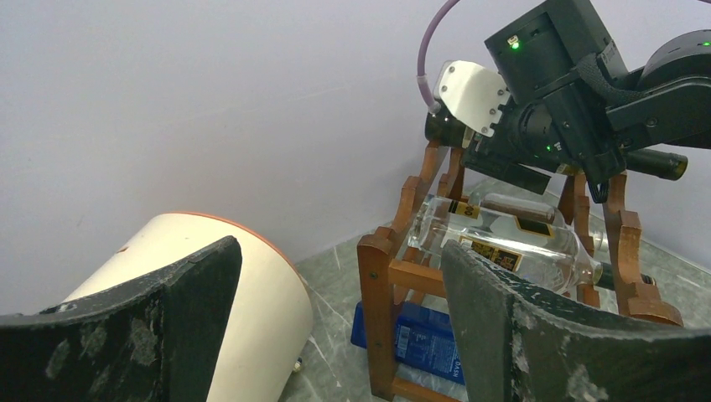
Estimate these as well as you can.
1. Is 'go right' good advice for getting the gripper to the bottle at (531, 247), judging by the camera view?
yes
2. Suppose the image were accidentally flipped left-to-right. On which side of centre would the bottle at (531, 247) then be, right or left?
left
